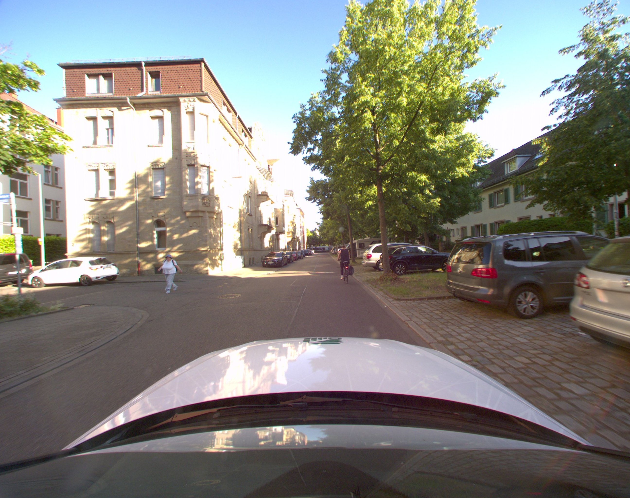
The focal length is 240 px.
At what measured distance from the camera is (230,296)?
27.0ft

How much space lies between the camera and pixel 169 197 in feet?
52.7

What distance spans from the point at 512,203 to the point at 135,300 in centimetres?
2636

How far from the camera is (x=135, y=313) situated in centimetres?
651

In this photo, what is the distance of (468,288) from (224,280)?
11.9m

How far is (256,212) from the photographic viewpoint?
89.2 ft

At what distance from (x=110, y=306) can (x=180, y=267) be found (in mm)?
2928

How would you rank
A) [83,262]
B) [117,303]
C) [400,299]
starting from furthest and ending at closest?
[83,262]
[117,303]
[400,299]

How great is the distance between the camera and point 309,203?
78.1ft

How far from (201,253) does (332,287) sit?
36.5 ft

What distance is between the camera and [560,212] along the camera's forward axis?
26.5 feet

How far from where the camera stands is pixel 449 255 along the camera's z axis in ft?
19.4

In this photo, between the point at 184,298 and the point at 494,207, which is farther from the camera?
the point at 494,207

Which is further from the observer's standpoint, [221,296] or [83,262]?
[83,262]

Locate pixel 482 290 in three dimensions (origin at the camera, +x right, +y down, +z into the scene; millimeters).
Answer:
(3267, 853, 4714)

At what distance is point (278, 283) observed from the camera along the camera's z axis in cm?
1045

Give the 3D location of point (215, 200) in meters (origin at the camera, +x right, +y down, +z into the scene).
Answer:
(-7.34, -3.30, 16.59)

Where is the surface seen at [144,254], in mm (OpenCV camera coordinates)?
(-12007, 473, 16153)

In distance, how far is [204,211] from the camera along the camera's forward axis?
1601cm

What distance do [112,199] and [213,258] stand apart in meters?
7.59

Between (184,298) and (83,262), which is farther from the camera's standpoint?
(83,262)

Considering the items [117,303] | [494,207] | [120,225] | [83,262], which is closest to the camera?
[117,303]

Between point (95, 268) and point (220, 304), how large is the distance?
1117 cm
